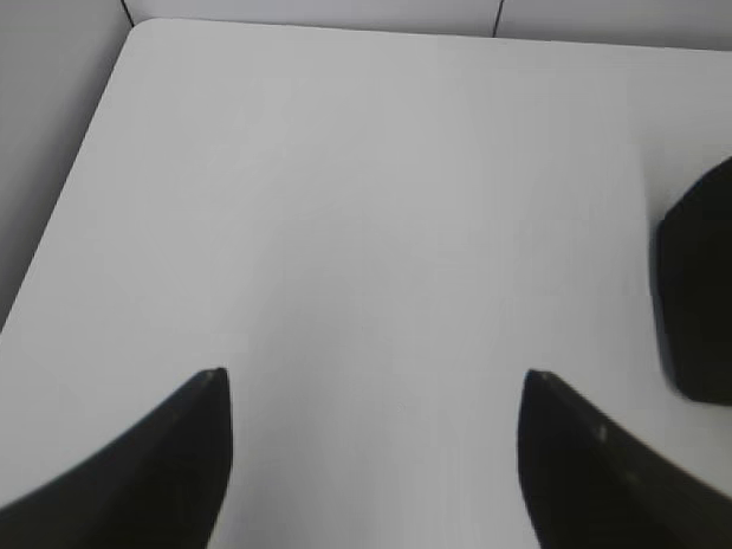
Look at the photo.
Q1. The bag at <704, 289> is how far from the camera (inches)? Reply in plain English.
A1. The bag at <704, 289> lies at roughly 14.7 inches from the camera.

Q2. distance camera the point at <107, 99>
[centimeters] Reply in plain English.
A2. From the lens, the point at <107, 99> is about 50.6 centimeters away.

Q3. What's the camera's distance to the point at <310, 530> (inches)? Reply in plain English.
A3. Along the camera's viewing axis, the point at <310, 530> is 13.5 inches out.

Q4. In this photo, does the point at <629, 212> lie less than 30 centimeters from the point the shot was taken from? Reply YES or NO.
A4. NO.

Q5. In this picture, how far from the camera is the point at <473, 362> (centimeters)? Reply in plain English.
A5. The point at <473, 362> has a depth from the camera of 39.5 centimeters.

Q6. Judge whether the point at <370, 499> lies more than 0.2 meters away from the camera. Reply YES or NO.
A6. YES.

